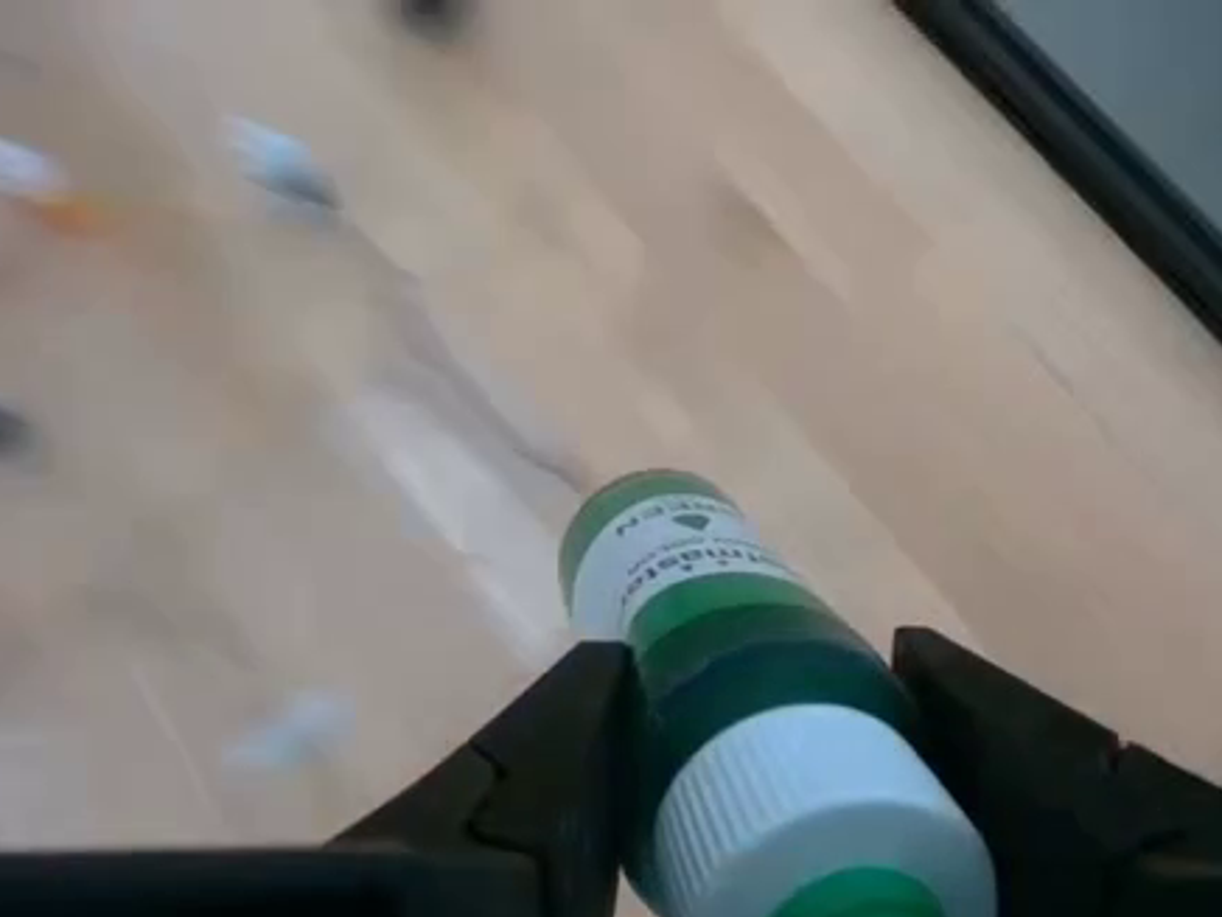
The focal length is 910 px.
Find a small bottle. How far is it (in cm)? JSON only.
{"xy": [811, 867], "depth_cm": 6.9}
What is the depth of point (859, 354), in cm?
36.3
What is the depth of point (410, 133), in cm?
39.1
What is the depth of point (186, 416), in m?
0.359
